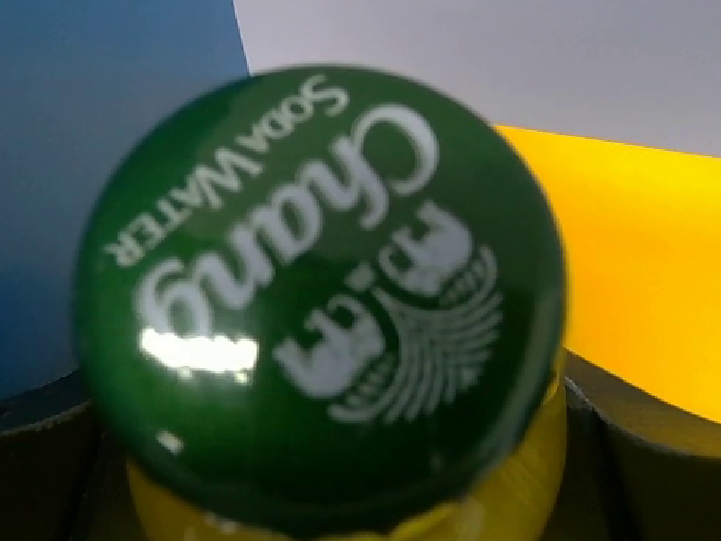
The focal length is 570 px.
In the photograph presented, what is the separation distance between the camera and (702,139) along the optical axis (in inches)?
9.34

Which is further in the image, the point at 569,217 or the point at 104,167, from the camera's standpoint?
the point at 569,217

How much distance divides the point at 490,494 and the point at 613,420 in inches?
0.74

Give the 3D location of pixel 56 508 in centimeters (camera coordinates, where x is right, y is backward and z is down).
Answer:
(-3.5, -6.7, 2.7)

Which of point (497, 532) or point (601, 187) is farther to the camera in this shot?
point (601, 187)

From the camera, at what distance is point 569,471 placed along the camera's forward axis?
8.1 centimetres

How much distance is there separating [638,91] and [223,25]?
16.3cm

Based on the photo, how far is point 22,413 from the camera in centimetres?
7.8

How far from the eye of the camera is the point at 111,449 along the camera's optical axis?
0.264ft

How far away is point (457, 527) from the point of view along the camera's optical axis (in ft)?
0.238

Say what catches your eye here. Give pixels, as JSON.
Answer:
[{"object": "soda-water bottle", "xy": [322, 316]}]

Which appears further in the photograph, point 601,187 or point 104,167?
point 601,187

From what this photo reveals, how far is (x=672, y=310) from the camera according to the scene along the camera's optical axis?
8.05 inches

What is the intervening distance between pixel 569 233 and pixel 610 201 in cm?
2.4

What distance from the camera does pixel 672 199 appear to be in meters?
0.221

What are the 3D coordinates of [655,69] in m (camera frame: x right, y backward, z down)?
(0.116, -0.216, -0.079)

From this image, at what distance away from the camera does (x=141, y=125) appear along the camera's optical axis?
145 millimetres

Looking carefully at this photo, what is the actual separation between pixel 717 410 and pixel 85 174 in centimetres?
20.6
